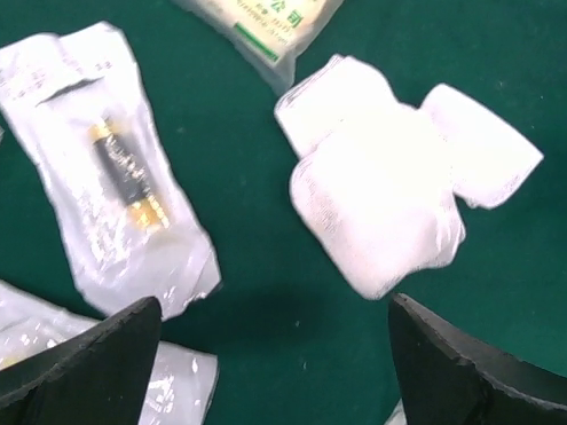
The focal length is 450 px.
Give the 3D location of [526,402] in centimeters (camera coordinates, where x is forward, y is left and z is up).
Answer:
(6.2, -3.5, -2.7)

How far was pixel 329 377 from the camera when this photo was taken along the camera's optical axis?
0.633 feet

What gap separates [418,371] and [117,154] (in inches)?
5.15

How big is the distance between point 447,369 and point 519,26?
0.180 m

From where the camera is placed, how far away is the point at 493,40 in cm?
20.2

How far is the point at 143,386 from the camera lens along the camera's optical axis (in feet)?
0.421

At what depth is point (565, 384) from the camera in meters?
0.074

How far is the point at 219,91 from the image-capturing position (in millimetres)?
182

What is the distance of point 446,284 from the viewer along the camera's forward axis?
20.2cm

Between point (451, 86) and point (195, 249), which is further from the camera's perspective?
point (451, 86)

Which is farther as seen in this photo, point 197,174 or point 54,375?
point 197,174

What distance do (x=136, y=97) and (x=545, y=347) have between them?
21.9 cm

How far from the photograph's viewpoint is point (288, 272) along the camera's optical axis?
18.9cm

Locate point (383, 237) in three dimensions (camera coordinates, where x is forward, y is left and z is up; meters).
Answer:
(0.187, -0.042, -0.011)

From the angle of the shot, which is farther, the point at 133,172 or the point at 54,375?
the point at 133,172

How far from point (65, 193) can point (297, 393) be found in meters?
0.124

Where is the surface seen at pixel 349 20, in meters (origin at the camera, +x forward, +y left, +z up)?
(0.190, -0.028, 0.081)

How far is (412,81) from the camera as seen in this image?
19.6 cm

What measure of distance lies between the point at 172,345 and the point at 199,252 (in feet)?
0.129

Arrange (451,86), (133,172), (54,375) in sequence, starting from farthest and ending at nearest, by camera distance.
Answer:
(451,86) → (133,172) → (54,375)

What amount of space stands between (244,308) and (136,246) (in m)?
0.050

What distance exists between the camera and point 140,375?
0.414ft

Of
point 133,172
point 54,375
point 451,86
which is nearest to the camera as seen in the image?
point 54,375
